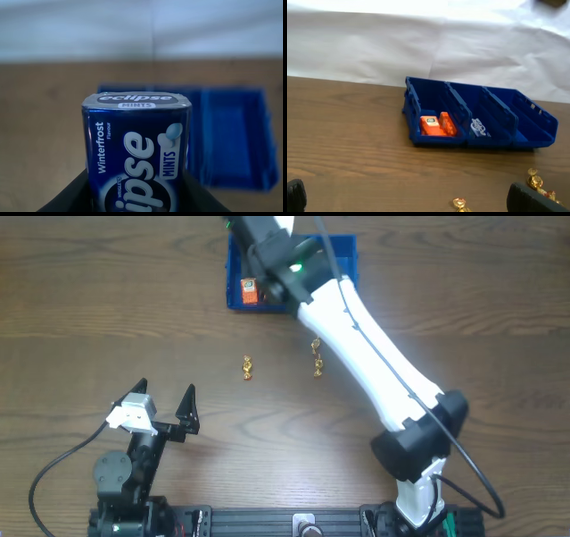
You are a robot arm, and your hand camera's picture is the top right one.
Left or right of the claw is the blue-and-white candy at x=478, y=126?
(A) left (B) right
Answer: B
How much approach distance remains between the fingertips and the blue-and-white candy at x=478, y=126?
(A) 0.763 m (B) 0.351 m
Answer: B
